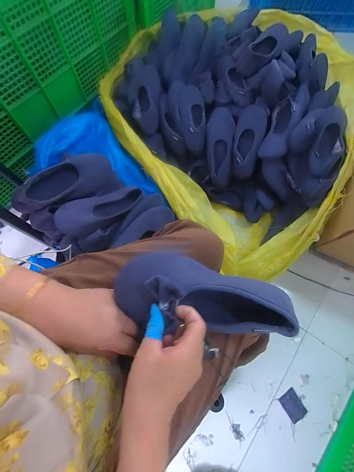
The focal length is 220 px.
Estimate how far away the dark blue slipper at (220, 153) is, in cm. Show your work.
Edge pixels: (220, 107), (220, 188)
True size across the line of sight ~ 30.5 cm
Size in pixels = 188 - 107 = 81 px
Distance from the camera = focal length * true size / size in pixels = 220 * 30.5 / 81 = 82.8 cm
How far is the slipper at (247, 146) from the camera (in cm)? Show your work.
Edge pixels: (257, 104), (237, 178)
True size across the line of sight ~ 28.3 cm
Size in pixels = sqrt((257 - 237)**2 + (178 - 104)**2) = 77 px
Distance from the camera = focal length * true size / size in pixels = 220 * 28.3 / 77 = 80.9 cm
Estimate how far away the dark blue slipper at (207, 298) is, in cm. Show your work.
Edge pixels: (113, 295), (290, 299)
True size across the line of sight ~ 23.4 cm
Size in pixels = sqrt((290 - 113)**2 + (299 - 295)**2) = 177 px
Distance from the camera = focal length * true size / size in pixels = 220 * 23.4 / 177 = 29.1 cm
